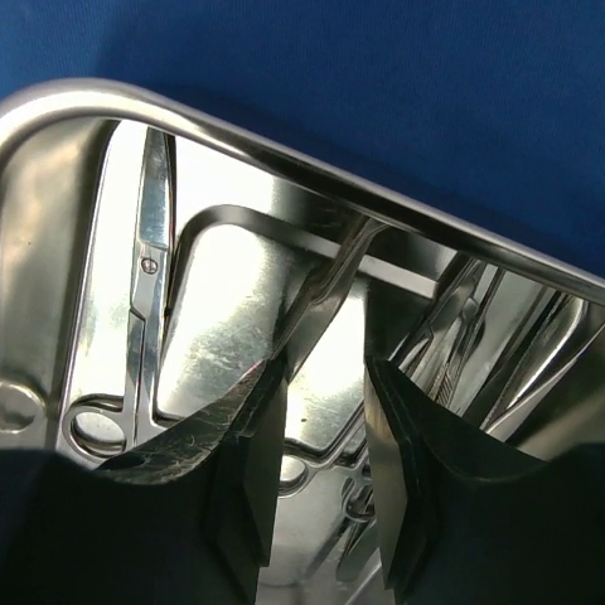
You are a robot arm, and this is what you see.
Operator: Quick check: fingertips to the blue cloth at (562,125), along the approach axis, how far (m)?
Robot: To be level with the blue cloth, the gripper must still advance 0.024 m.
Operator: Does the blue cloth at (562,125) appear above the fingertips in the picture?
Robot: Yes.
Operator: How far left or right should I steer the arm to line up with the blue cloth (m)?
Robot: The off-center distance of the blue cloth from the gripper centerline is 0.058 m right.
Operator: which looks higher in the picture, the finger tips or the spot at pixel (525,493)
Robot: The finger tips are higher in the picture.
